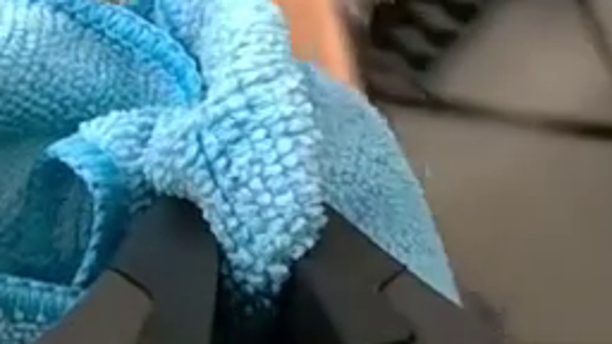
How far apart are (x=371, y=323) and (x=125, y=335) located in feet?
0.068

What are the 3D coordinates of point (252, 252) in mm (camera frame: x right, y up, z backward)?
(-6, -8, -83)

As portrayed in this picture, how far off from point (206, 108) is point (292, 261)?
0.022m

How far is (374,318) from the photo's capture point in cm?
7.0

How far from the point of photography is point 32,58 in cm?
10.5

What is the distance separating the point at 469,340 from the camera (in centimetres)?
6.7

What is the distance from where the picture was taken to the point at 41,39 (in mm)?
107

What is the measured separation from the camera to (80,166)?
95 millimetres

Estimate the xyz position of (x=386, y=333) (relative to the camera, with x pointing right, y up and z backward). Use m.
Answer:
(0.006, -0.013, -0.067)

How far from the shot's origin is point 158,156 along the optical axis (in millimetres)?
92

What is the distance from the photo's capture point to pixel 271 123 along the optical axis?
0.088 meters

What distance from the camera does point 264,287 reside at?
8.3 cm

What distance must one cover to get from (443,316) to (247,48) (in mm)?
41

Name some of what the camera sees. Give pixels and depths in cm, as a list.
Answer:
- towel (230, 154): 8.7 cm
